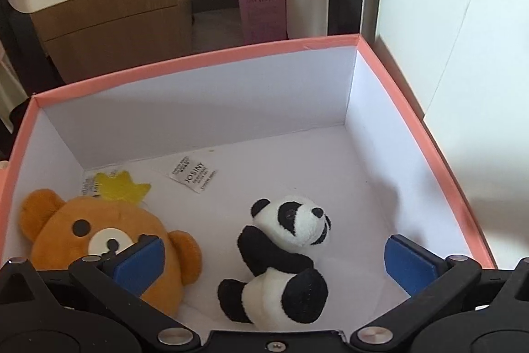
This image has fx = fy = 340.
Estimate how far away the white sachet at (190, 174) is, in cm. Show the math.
Actual size ~ 2.7 cm
Endpoints: (185, 186), (198, 161)
Apparent size = sqrt((198 - 185)**2 + (186 - 161)**2) = 28 px
Depth = focal length * actual size / apparent size = 340 * 2.7 / 28 = 32.8 cm
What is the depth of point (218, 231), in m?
0.272
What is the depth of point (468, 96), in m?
0.176
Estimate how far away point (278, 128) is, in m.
0.326
